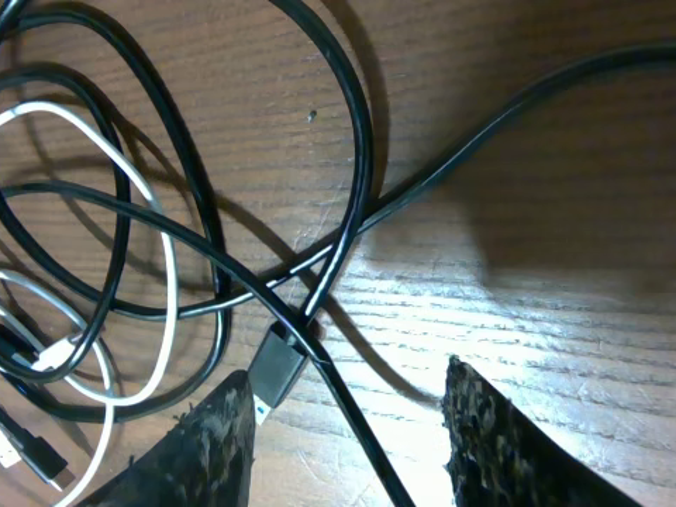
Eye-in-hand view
Operator: From the camera, how far is the point at 224,261, in inches?
Robot: 5.3 inches
Operator: How far is the point at 544,99 from me, looking through this camera, in inches?
Robot: 4.0 inches
Operator: Report the depth value at the point at 379,458. In inches, please.
Robot: 5.3 inches
Operator: Checking: how far is the point at 527,23 from my camera right now, in inches?
Robot: 3.9 inches
Operator: Along the viewing direction, how far away is the point at 128,479, in inches?
Robot: 2.3 inches
Operator: How far away from the viewer does the point at 154,358 sit, in inches?
Robot: 6.8 inches
Operator: So how far away from us is the point at 302,326 in this picture, in inches?
Robot: 5.2 inches
Operator: Please estimate how far the point at 224,261 lies from the point at 527,23. In inches, please.
Robot: 3.8 inches
